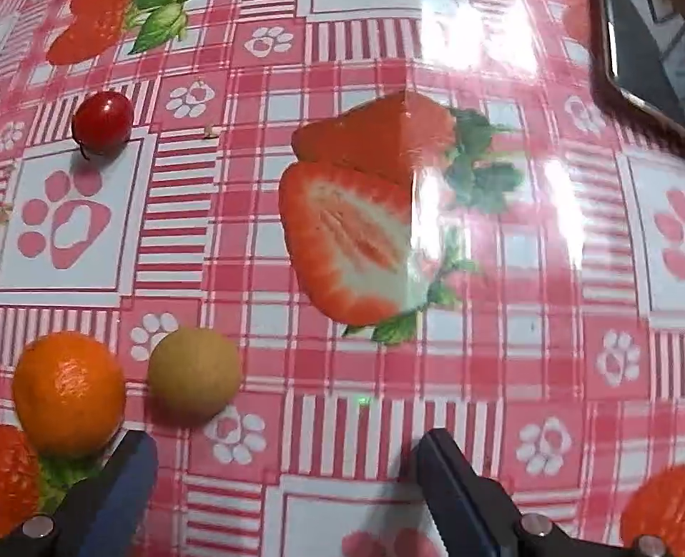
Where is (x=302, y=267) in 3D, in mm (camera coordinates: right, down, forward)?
(-13, -4, 138)

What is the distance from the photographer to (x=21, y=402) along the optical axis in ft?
0.328

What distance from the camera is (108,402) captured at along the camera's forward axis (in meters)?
0.110

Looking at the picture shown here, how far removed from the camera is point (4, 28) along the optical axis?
0.608ft

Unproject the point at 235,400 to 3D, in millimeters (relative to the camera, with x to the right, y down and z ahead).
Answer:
(-33, 37, 129)

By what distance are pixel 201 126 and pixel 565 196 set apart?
135 millimetres

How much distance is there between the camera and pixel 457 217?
14.0 centimetres

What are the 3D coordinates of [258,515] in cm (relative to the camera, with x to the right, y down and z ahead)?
(-2.4, 7.2, 11.9)

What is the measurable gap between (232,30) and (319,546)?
20.0 cm

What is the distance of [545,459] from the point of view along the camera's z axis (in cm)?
12.1

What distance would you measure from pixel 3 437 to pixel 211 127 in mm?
147

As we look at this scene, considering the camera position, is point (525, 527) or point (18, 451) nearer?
point (525, 527)

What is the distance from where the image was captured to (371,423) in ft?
0.407

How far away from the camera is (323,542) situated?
116mm

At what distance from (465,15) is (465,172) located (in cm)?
8.3

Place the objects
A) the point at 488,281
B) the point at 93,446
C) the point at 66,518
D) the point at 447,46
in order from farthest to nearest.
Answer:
the point at 447,46 → the point at 488,281 → the point at 93,446 → the point at 66,518

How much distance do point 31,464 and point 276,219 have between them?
0.130 meters

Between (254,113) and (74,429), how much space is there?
12.3 centimetres

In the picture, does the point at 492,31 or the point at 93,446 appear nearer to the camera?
the point at 93,446

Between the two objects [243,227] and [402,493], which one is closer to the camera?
[402,493]

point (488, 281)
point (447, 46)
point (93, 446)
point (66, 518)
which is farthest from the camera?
point (447, 46)

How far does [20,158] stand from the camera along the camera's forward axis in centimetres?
15.6

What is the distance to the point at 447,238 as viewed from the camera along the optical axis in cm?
13.8
